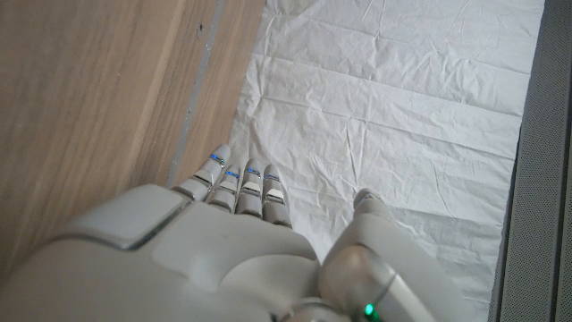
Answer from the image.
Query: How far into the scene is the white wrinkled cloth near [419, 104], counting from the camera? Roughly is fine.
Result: 58 cm
